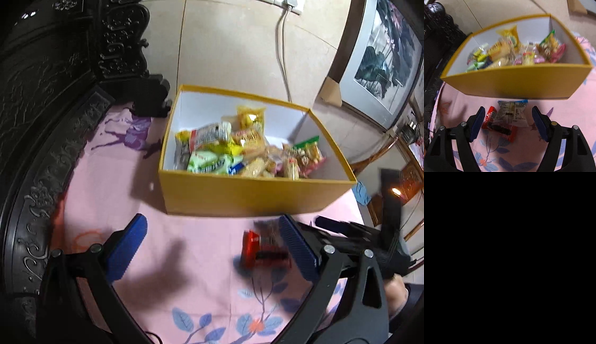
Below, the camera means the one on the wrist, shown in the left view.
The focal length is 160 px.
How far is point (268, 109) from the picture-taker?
34.9 centimetres

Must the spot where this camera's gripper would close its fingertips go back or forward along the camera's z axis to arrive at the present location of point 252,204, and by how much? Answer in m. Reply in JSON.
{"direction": "forward", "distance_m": 0.096}

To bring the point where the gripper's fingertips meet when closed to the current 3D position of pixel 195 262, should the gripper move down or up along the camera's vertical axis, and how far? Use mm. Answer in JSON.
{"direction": "down", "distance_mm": 105}

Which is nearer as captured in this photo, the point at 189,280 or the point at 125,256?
the point at 125,256

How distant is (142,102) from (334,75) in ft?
1.94

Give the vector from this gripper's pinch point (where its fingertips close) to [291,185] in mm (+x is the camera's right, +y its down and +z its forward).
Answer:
(101, -14, 57)

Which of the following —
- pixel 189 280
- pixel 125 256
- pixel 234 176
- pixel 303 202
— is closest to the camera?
pixel 125 256

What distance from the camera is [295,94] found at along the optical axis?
0.45 metres

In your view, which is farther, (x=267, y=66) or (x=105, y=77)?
(x=267, y=66)

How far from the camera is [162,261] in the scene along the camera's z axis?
0.20m

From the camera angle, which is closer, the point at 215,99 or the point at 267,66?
the point at 215,99

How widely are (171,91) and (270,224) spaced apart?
0.44 metres

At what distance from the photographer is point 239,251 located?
0.762 ft

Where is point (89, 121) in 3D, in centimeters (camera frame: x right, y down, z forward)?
(-26.0, -10.1, 26.4)

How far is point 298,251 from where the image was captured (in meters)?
0.08

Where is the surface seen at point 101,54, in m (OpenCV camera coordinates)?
(-0.260, -0.271, 0.246)

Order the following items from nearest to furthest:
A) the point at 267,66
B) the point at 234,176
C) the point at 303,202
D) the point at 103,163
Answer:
the point at 234,176 → the point at 303,202 → the point at 103,163 → the point at 267,66

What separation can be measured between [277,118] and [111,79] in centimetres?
43.0

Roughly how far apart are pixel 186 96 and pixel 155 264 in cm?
32.1

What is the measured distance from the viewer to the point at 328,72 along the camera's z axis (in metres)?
0.37

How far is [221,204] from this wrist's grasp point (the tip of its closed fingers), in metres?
0.09

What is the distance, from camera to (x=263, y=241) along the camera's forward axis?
0.744 feet

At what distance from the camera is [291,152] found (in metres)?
0.34

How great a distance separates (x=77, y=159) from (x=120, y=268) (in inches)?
10.25

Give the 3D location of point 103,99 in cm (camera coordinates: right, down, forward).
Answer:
(-27.0, -17.1, 31.1)

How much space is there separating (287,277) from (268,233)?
0.297 ft

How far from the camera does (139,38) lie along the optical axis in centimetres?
24.5
